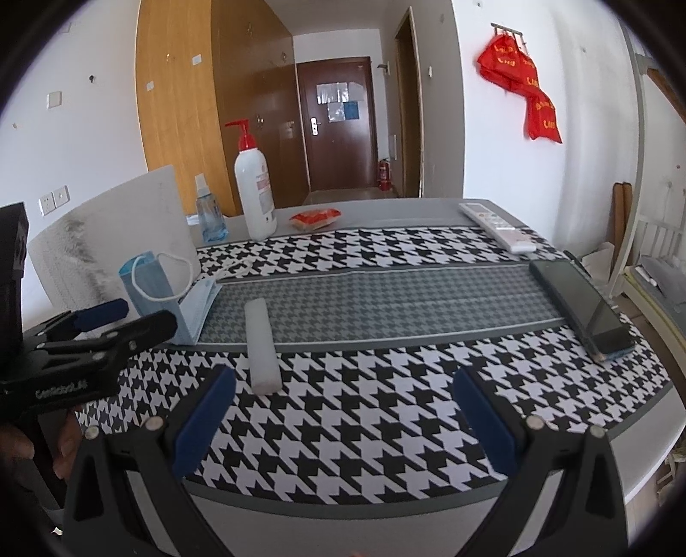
Query: Checking: how far is pixel (211, 356) from pixel (342, 183)?
Options: 3.839 meters | 5.617 meters
Result: 3.839 meters
Query: What's the distance to pixel (239, 455) from the camera position?
Options: 0.239 meters | 0.072 meters | 0.131 meters
Result: 0.131 meters
Query: What is the depth value of pixel (342, 183)?
Options: 6.406 meters | 11.199 meters | 3.664 meters
Result: 3.664 meters
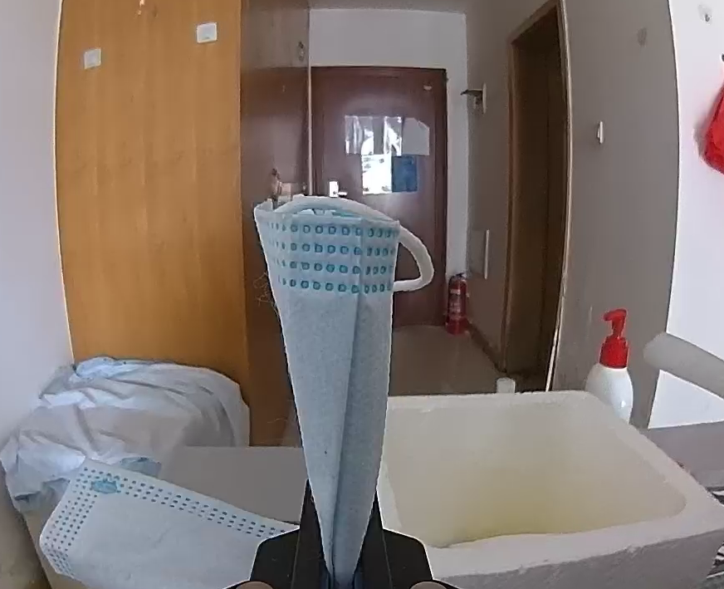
Query: Checking: how far is pixel (194, 6) from pixel (590, 272)?
Options: 1.696 meters | 1.029 meters | 2.795 meters | 0.624 meters
Result: 1.696 meters
Query: What's the distance to pixel (194, 6) from the camera position?
Options: 3.367 meters | 2.060 meters | 1.261 meters
Result: 1.261 meters
Query: What is the depth value of pixel (183, 79)?
Options: 0.676 meters | 0.350 meters | 1.307 meters | 0.181 meters
Result: 1.307 meters
